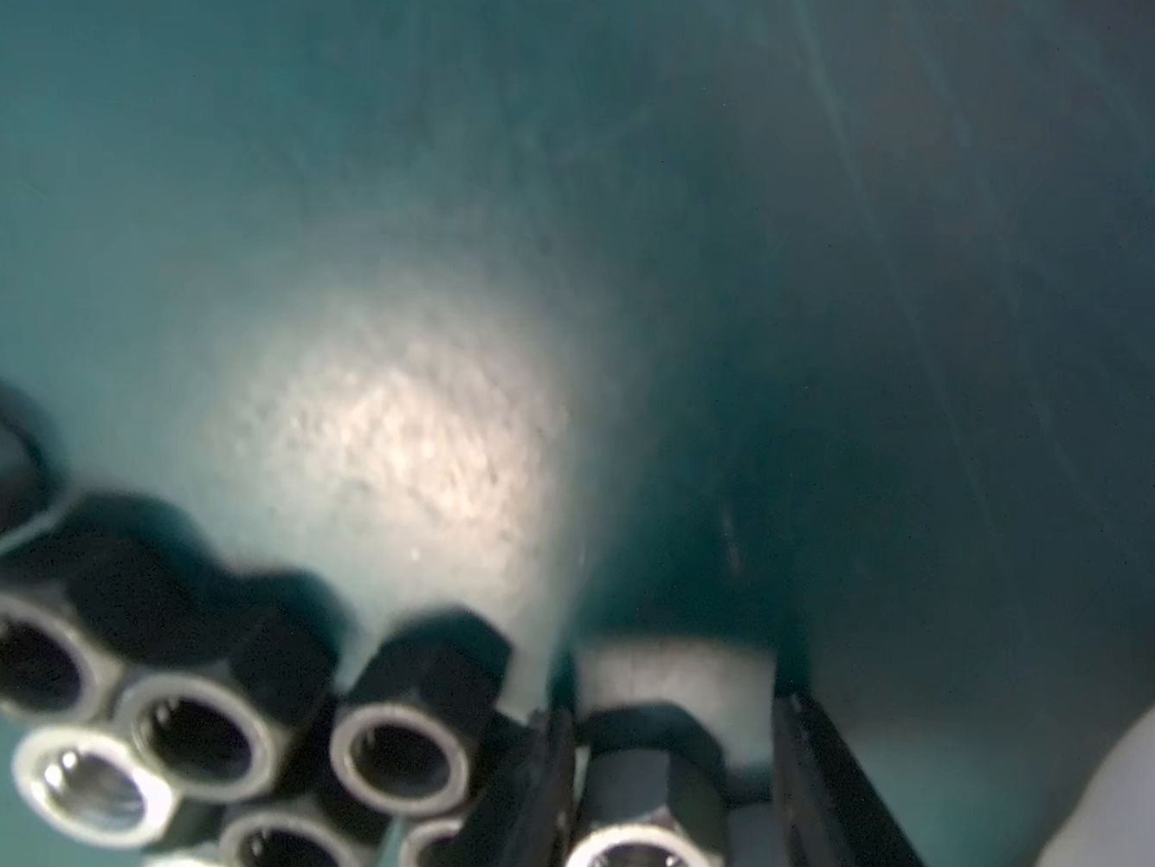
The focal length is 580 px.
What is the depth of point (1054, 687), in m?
0.088
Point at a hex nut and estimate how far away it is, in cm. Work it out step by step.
Pixel: (411, 717)
Edge pixels: (339, 705), (478, 744)
Apparent size = sqrt((478 - 339)^2 + (744 - 705)^2) = 144 px
Physical size: about 2.0 cm
Depth = focal length * physical size / apparent size = 580 * 2.0 / 144 = 8.1 cm
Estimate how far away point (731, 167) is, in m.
0.066
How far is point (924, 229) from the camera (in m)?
0.067
